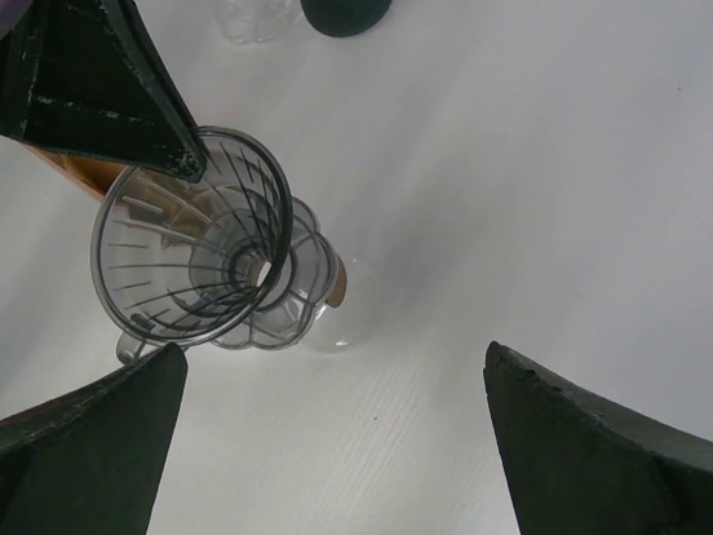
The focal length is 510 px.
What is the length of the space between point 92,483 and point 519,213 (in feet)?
1.203

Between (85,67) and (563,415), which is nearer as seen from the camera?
(563,415)

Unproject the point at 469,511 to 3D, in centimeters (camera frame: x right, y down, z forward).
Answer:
(8.2, 17.6, 35.9)

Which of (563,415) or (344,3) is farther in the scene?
(344,3)

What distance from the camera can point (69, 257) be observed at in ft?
1.670

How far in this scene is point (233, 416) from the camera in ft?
1.388

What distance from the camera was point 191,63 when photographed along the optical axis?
20.66 inches

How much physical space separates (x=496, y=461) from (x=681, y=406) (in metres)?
0.130

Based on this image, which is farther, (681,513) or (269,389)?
(269,389)

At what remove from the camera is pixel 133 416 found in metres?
0.109

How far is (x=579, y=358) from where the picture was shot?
364mm

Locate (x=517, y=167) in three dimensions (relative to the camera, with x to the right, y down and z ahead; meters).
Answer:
(0.129, -0.080, 0.410)

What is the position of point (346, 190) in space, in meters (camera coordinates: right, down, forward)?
(-0.009, -0.067, 0.445)

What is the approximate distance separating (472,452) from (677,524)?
32.3 cm

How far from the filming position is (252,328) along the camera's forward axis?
0.271 meters

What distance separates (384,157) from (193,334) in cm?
26.8

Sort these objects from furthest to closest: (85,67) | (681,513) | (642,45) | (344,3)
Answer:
(344,3) → (642,45) → (85,67) → (681,513)

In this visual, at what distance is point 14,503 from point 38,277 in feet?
1.734

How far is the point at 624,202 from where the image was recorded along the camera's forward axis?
0.382 m

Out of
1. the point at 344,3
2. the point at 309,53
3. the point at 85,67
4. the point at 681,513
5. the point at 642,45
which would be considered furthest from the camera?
the point at 309,53

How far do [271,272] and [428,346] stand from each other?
20.5 centimetres

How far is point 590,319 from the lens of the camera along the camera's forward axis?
1.210 ft

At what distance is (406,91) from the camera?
0.452 metres
